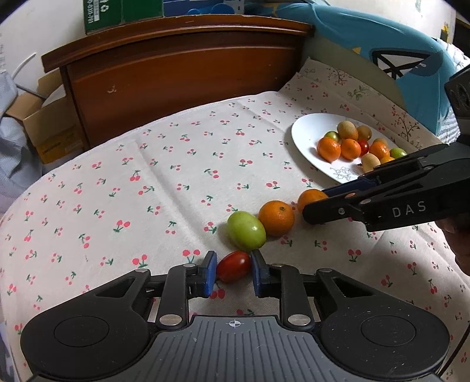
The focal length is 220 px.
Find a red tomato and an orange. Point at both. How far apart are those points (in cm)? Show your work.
Red tomato: at (234, 267), depth ≈ 14.4 cm
Orange: at (276, 215), depth ≈ 17.5 cm
Offset across the image ≈ 4.7 cm
Depth offset = 17.5 - 14.4 = 3.1 cm
Distance = √(offset across the image² + depth offset²) = √(4.7² + 3.1²) = 5.6 cm
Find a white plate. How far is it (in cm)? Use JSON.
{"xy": [309, 129], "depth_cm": 30.4}
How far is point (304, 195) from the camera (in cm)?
19.0
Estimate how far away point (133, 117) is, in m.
0.312
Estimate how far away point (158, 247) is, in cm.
17.5
